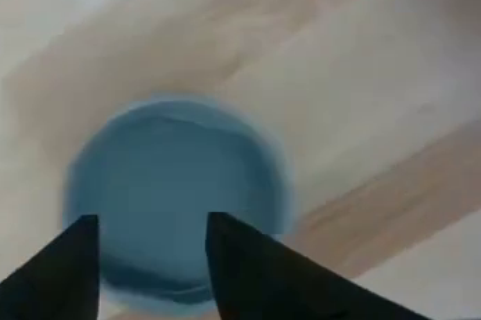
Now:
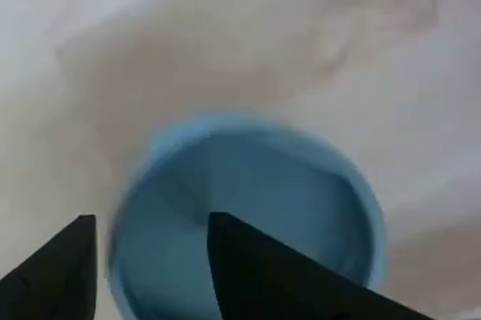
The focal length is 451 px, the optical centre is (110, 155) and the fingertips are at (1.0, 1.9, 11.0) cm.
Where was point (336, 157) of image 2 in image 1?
[248, 136]
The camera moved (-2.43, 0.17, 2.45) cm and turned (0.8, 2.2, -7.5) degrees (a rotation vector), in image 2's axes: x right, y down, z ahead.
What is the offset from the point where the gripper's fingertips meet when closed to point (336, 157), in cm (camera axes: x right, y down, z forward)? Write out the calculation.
In image 1: (248, 136)
Lens distortion: small
Corrected for the turn = (248, 136) rotated by (-0.8, -2.2, 7.5) degrees = (230, 159)
Disparity in x = 230 − 336 = -106 px
Pixels from centre = 230 − 110 = 120 px
Depth = (focal length × move right − pixels from centre × move ahead) / disparity = (451 × (-2.43) − 120 × 2.45) / (-106) = (-1095.93 − 294) / (-106) = -1389.93 / (-106) = 13.1 cm
Right of the camera = (x − centre x) × depth / focal length = (336 − 110) × 13.1 / 451 = 6.6 cm
Down from the camera = (y − centre y) × depth / focal length = (157 − 155) × 13.1 / 451 = 0.1 cm
Offset = (right, down, depth) − fingertips = (6.6, 0.1, 13.1) − (1.0, 1.9, 11.0) = (5.6, -1.8, 2.1) cm
Between the fingers? no
